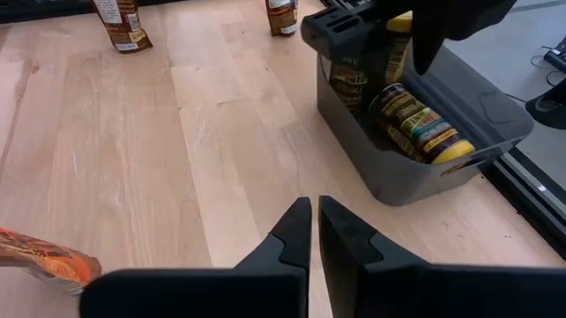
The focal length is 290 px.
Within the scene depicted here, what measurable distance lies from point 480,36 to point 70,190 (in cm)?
258.8

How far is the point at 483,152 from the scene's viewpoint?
9.14 inches

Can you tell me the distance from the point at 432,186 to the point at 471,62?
2.049m

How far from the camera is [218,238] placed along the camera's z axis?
263mm

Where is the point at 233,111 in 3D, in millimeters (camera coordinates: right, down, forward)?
(-66, -61, 364)

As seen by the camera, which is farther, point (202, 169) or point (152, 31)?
point (152, 31)

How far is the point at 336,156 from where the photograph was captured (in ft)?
1.066

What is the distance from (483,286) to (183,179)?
296mm

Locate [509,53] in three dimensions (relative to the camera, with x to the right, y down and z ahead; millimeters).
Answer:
(1525, -723, 1925)

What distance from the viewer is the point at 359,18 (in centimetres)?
22.8

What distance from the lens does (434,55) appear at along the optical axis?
0.897 feet

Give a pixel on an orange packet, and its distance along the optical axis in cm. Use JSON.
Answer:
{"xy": [44, 256], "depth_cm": 18.4}

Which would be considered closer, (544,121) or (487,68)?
(544,121)

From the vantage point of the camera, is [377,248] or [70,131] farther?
[70,131]

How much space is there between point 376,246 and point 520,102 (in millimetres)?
2070

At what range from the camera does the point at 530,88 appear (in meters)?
1.692

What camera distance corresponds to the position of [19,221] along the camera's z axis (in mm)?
268

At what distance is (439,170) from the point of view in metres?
0.228
